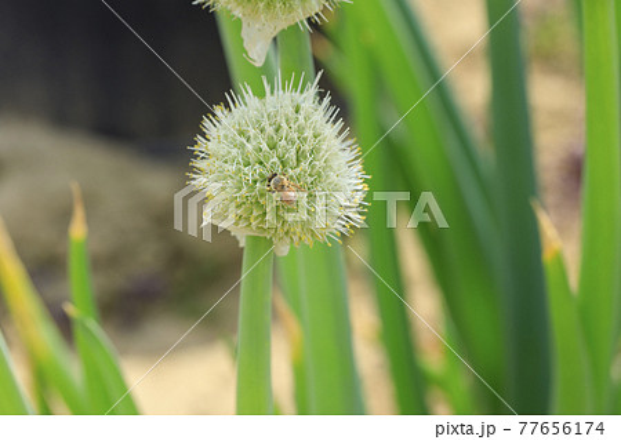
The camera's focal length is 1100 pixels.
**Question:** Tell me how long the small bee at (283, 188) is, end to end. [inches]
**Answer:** 0.4 inches

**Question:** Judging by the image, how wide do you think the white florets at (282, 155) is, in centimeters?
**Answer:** 5.7 centimeters

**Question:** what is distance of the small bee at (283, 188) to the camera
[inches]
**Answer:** 13.6 inches

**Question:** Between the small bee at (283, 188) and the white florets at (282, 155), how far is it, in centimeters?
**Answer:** 1.1 centimeters

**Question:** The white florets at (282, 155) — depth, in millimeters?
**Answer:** 349 millimeters

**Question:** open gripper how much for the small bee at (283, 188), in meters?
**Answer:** 0.006 meters

